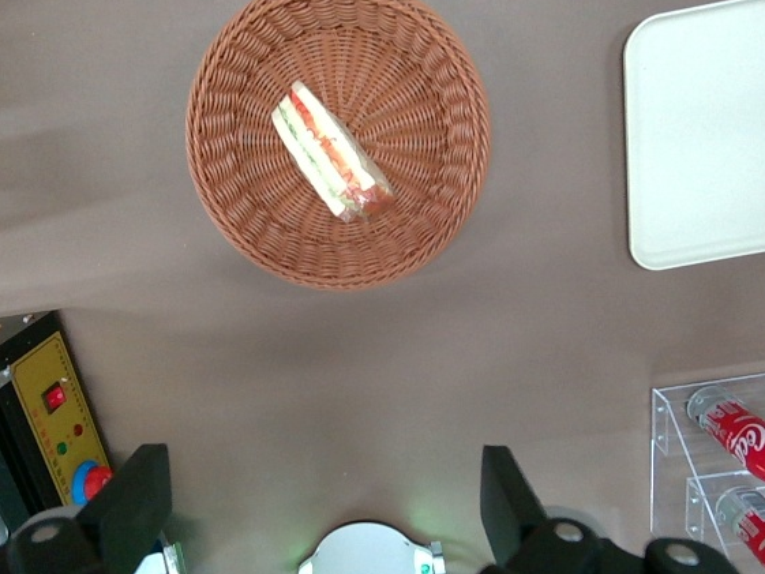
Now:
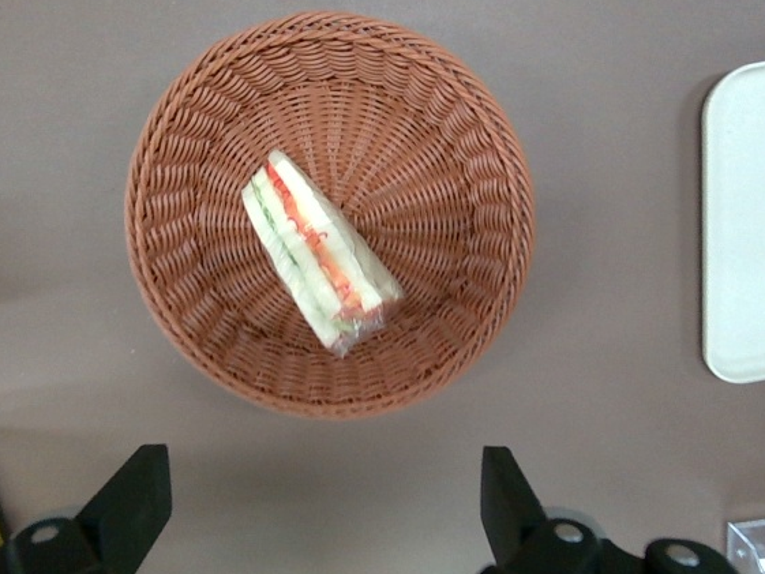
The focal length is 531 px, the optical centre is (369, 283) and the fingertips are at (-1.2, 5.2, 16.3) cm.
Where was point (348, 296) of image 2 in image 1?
[351, 179]
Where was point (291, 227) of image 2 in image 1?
[309, 135]
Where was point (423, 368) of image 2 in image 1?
[408, 251]
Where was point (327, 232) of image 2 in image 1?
[336, 137]
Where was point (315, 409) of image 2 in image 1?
[326, 282]
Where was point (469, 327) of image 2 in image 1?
[443, 219]
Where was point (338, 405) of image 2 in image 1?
[344, 279]
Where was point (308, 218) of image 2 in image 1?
[322, 128]
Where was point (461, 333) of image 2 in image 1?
[437, 223]
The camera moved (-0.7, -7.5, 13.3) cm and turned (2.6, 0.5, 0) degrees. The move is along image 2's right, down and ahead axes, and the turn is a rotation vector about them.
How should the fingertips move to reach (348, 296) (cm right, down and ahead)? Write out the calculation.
In image 1: (351, 179)
Lens distortion: small
Without the rotation = (351, 179) rotated by (-2.6, -0.5, 0) degrees = (347, 204)
Parallax in y = 204 - 296 = -92 px
Pixels from centre = 204 - 283 = -79 px
Depth = (focal length · move down - pixels from centre · move ahead) / parallax = (531 · (-7.5) - (-79) · 13.3) / (-92) = (-3982.5 - (-1050.7)) / (-92) = -2931.8 / (-92) = 31.9 cm
Right of the camera = (x - centre x) · depth / focal length = (348 - 369) · 31.9 / 531 = -1.3 cm
Down from the camera = (y - centre y) · depth / focal length = (296 - 283) · 31.9 / 531 = 0.8 cm
Offset = (right, down, depth) - fingertips = (-1.3, 0.8, 31.9) - (-1.2, 5.2, 16.3) = (-0.1, -4.4, 15.6) cm
Between the fingers? no
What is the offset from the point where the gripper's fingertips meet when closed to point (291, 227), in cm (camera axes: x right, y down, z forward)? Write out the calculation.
In image 1: (309, 135)
Lens distortion: small
Without the rotation = (309, 135) rotated by (-2.6, -0.5, 0) degrees = (305, 161)
Parallax in y = 161 - 227 = -66 px
Pixels from centre = 161 - 283 = -122 px
Depth = (focal length · move down - pixels from centre · move ahead) / parallax = (531 · (-7.5) - (-122) · 13.3) / (-66) = (-3982.5 - (-1622.6)) / (-66) = -2359.9 / (-66) = 35.8 cm
Right of the camera = (x - centre x) · depth / focal length = (291 - 369) · 35.8 / 531 = -5.3 cm
Down from the camera = (y - centre y) · depth / focal length = (227 - 283) · 35.8 / 531 = -3.8 cm
Offset = (right, down, depth) - fingertips = (-5.3, -3.8, 35.8) - (-1.2, 5.2, 16.3) = (-4.1, -9.0, 19.5) cm
Between the fingers? no
